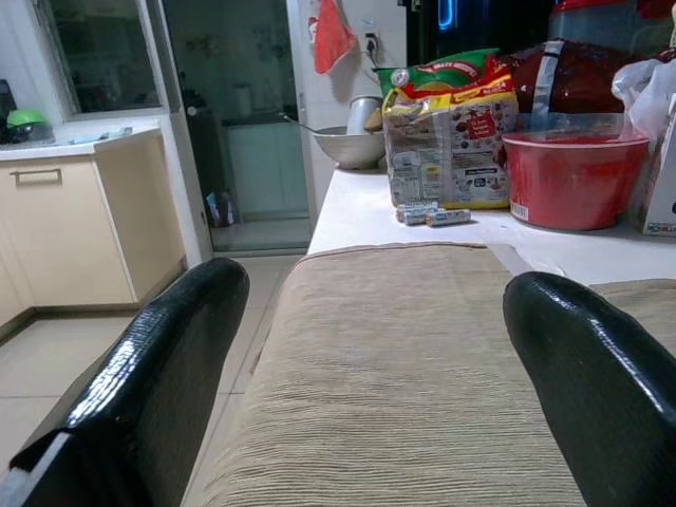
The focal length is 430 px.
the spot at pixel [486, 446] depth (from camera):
172 mm.
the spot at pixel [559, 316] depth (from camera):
81 mm.
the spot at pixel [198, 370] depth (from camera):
75 mm.
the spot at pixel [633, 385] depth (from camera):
63 mm.
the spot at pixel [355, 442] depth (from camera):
178 mm.
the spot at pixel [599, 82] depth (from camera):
441 mm.
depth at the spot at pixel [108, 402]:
57 mm.
